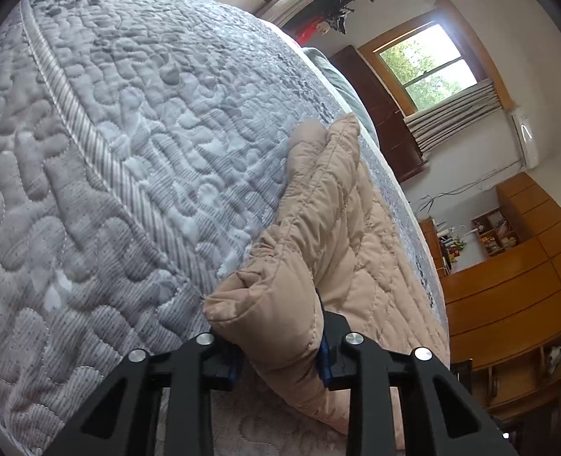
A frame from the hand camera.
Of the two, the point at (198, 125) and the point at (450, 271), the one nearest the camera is the point at (198, 125).
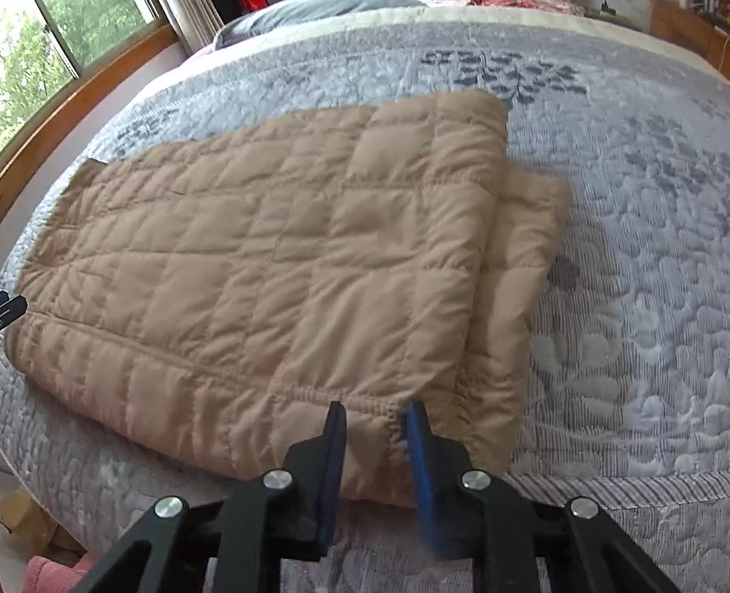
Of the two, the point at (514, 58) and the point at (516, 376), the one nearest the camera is the point at (516, 376).
